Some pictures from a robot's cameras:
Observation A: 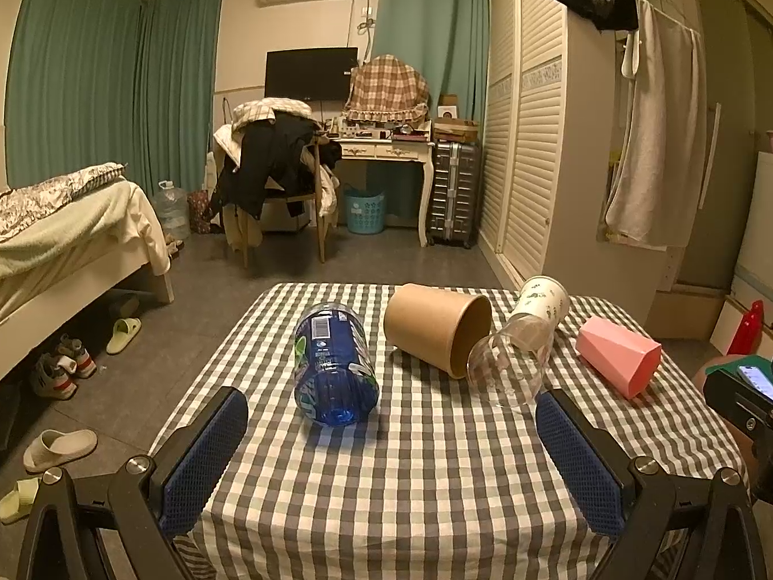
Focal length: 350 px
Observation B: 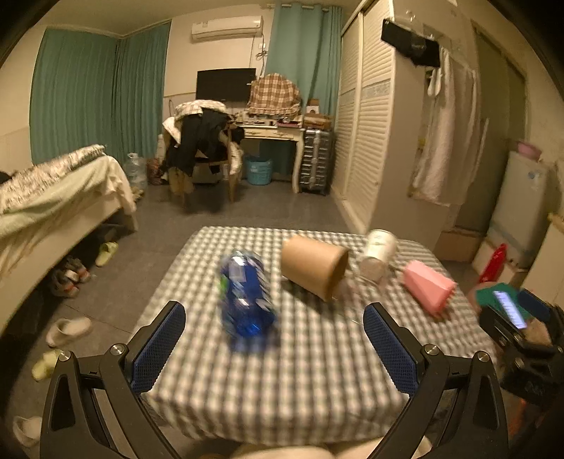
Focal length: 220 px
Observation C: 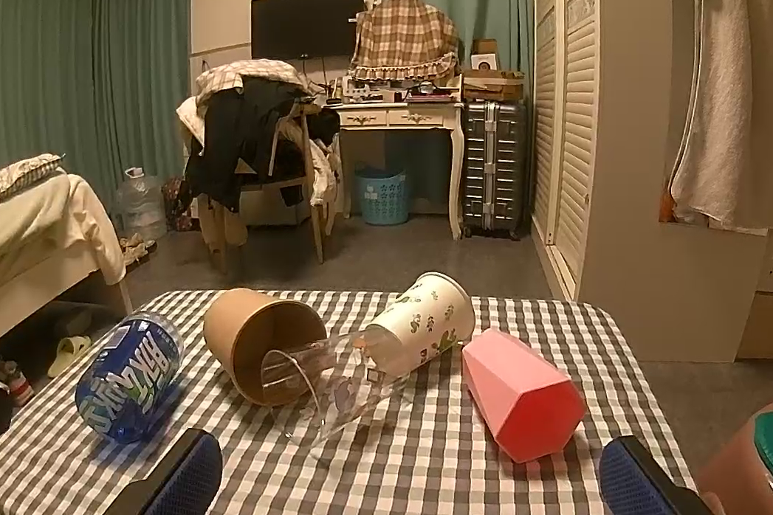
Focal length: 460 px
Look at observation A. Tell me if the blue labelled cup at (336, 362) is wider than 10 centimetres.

no

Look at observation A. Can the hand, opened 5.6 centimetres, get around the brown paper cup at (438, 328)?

no

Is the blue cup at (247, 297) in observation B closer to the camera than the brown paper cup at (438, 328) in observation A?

yes

